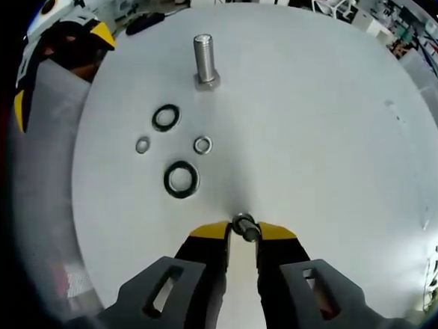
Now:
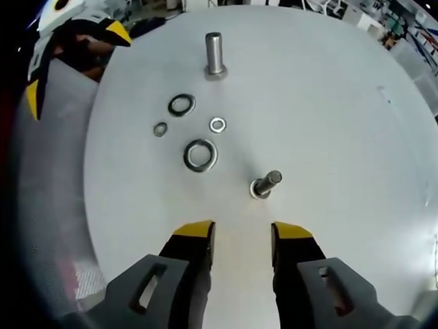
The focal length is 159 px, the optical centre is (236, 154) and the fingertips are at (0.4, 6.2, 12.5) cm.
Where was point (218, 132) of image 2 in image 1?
[203, 153]
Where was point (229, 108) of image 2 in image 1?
[219, 121]
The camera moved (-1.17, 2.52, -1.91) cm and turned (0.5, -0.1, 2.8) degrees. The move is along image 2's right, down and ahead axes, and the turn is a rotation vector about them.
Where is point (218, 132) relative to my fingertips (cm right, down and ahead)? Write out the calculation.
Match in image 1: (203, 153)
Lens distortion: small
Corrected for the turn = (203, 153) rotated by (-0.5, 0.1, -2.8) degrees = (203, 156)
Parallax in y = 156 − 132 = 24 px
Pixels from centre = 156 − 154 = 2 px
Depth = (focal length × move down − pixels from centre × move ahead) ÷ parallax = (159 × 2.52 − 2 × (-1.91)) ÷ 24 = (400.68 − (-3.82)) ÷ 24 = 404.5 ÷ 24 = 16.9 cm
Right of the camera = (x − centre x) × depth ÷ focal length = (218 − 236) × 16.9 ÷ 159 = -1.9 cm
Down from the camera = (y − centre y) × depth ÷ focal length = (132 − 154) × 16.9 ÷ 159 = -2.3 cm
Offset = (right, down, depth) − fingertips = (-1.9, -2.3, 16.9) − (0.4, 6.2, 12.5) = (-2.3, -8.5, 4.4) cm
Would the fingertips close on that exact spot? no
